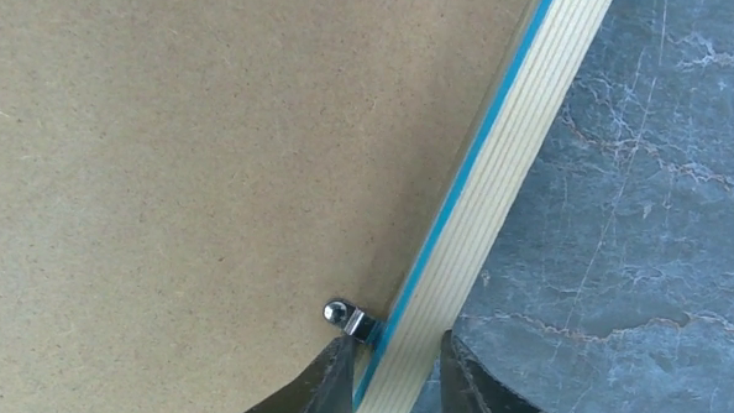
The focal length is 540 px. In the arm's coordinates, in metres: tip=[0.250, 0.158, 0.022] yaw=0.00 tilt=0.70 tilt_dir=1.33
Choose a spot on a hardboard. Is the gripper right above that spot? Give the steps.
Hardboard: pixel (169, 152)
Spot straight below the gripper: (395, 347)
Error right in the picture ≈ -0.058 m
Error up in the picture ≈ 0.053 m
Picture right, in the arm's axes = (cos(yaw), sin(yaw)) = (cos(0.00), sin(0.00)) = (1.000, 0.000)
Picture up, in the arm's axes = (-sin(yaw), cos(yaw)) = (0.000, 1.000)
Move = error right · picture right + error up · picture up = -0.058 · (1.000, 0.000) + 0.053 · (0.000, 1.000) = (-0.058, 0.053) m
Goal = tip + move = (0.250, 0.158) + (-0.058, 0.053) = (0.192, 0.211) m
Distance to move = √((-0.058)² + 0.053²) = 0.079 m
Lined up (within 0.02 m)? 0.079 ≥ 0.02, so no
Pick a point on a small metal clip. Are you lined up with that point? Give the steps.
Small metal clip: pixel (344, 313)
Spot straight below the gripper: (395, 347)
Error right in the picture ≈ -0.013 m
Error up in the picture ≈ 0.007 m
Picture right, in the arm's axes = (cos(yaw), sin(yaw)) = (cos(0.00), sin(0.00)) = (1.000, 0.000)
Picture up, in the arm's axes = (-sin(yaw), cos(yaw)) = (0.000, 1.000)
Move = error right · picture right + error up · picture up = -0.013 · (1.000, 0.000) + 0.007 · (0.000, 1.000) = (-0.013, 0.007) m
Goal = tip + move = (0.250, 0.158) + (-0.013, 0.007) = (0.237, 0.165) m
Distance to move = √((-0.013)² + 0.007²) = 0.015 m
Lined up (within 0.02 m)? 0.015 < 0.02, so yes
